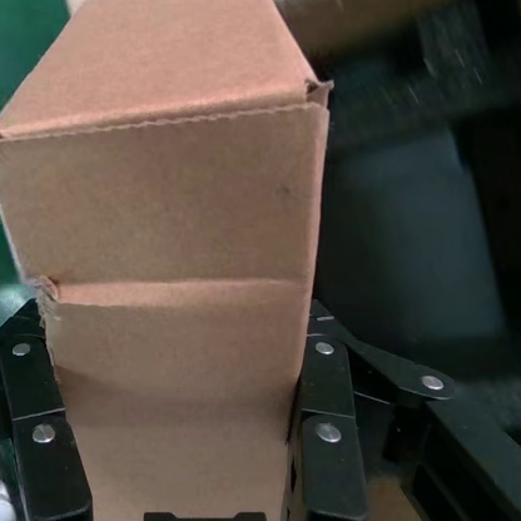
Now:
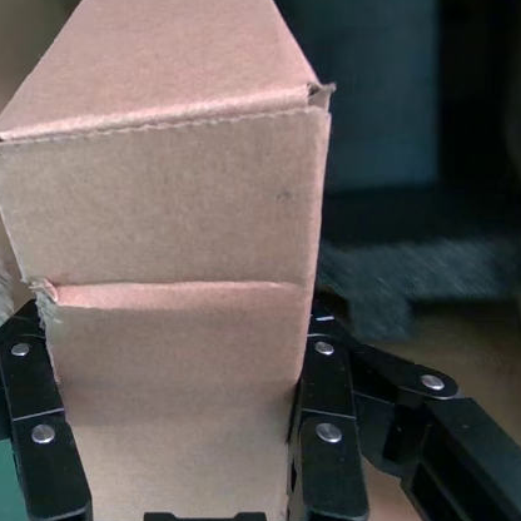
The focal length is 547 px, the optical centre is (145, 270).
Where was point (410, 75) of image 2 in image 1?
[467, 254]
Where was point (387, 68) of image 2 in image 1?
[448, 249]
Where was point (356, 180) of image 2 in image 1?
[436, 334]
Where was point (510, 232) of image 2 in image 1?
out of view
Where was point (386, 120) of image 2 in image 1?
[453, 287]
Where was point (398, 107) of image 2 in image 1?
[462, 277]
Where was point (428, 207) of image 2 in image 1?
[499, 353]
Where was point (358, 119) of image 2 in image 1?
[431, 287]
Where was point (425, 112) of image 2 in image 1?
[484, 280]
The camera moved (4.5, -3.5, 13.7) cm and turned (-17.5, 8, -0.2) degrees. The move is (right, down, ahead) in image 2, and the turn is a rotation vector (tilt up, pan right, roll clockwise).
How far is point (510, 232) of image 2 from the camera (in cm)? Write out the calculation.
In image 1: out of view, so can't triangulate
Estimated depth: about 33.9 cm
